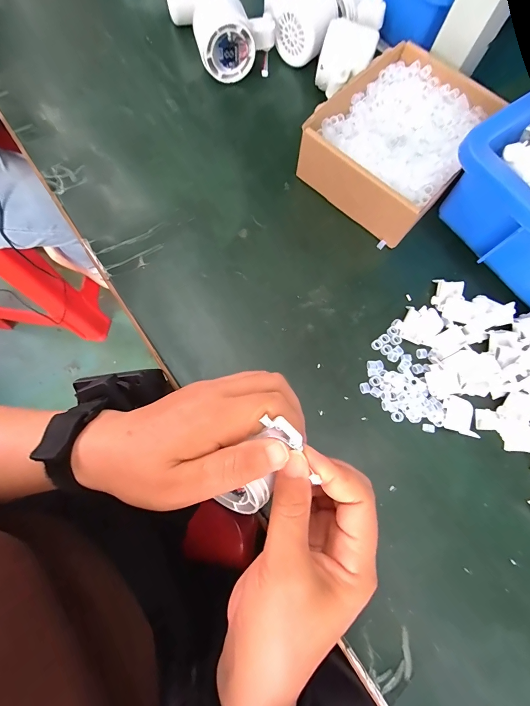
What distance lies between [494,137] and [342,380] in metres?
0.232

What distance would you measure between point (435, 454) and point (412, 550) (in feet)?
0.251

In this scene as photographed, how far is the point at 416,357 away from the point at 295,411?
0.149 meters

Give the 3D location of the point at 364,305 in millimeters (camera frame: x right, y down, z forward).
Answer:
(94, -45, 304)

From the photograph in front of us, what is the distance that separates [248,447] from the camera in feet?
0.577

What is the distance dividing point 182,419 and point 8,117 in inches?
15.47

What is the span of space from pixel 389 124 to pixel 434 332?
221 mm

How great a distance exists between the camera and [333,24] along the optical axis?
324 millimetres

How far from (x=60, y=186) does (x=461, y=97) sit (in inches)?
15.90

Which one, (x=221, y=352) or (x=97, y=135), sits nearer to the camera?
(x=221, y=352)

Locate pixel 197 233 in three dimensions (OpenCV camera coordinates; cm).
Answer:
(-6.5, -11.6, 31.0)

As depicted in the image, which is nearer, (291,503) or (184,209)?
(291,503)

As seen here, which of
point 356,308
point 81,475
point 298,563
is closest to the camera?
point 298,563

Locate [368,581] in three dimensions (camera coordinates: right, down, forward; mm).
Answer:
(56, 123, 173)

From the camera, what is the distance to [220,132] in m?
0.350

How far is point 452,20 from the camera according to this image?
0.313 meters

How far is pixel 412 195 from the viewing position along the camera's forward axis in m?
0.292

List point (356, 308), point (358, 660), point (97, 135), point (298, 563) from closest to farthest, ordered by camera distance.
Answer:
point (298, 563) → point (358, 660) → point (356, 308) → point (97, 135)

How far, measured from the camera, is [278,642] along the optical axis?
0.161 metres

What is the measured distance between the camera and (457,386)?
0.898 ft

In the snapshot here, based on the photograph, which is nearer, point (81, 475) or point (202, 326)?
point (81, 475)

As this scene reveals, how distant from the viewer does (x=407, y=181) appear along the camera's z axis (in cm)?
29.4

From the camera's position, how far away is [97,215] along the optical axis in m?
0.306
